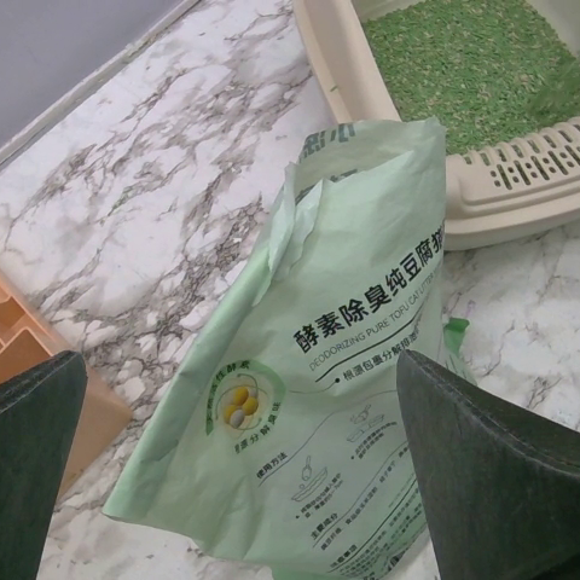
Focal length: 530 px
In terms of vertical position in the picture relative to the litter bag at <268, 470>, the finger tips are further up.
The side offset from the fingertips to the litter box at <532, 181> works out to 20.0 centimetres right.
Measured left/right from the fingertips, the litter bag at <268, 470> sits 1.0 centimetres right.
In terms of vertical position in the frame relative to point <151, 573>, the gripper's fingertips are further up.
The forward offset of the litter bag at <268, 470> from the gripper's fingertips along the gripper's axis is 2.3 centimetres.
